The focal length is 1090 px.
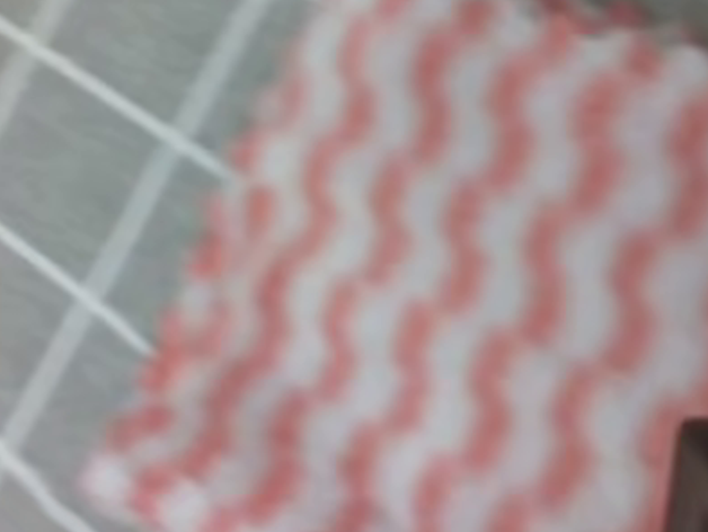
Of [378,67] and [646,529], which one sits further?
[378,67]

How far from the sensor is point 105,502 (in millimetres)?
220

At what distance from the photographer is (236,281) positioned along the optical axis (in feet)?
0.695

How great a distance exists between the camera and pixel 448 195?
0.638 feet

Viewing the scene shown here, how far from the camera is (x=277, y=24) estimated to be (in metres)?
0.213

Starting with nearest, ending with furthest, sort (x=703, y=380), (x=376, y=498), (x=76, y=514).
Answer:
(x=703, y=380)
(x=376, y=498)
(x=76, y=514)

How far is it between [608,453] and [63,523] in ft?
0.369

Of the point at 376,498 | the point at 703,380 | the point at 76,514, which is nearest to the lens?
the point at 703,380

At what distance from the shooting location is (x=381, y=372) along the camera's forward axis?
19.7 centimetres

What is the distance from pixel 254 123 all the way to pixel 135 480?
75mm

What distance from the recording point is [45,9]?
238mm

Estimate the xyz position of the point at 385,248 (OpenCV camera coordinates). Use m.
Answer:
(0.006, -0.003, 0.199)

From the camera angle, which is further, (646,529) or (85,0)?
(85,0)

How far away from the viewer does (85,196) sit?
22.9 centimetres

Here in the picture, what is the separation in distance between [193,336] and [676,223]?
9.4cm

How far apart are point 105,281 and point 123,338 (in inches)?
0.51

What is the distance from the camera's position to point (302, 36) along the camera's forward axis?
0.691 feet

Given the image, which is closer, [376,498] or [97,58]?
[376,498]

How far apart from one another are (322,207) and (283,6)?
0.135ft

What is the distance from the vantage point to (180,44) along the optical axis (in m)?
0.222

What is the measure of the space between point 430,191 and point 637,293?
40 millimetres

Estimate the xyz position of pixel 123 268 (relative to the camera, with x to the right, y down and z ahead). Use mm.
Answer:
(-48, 1, 224)

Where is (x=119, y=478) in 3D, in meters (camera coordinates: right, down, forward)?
(-0.047, 0.043, 0.219)
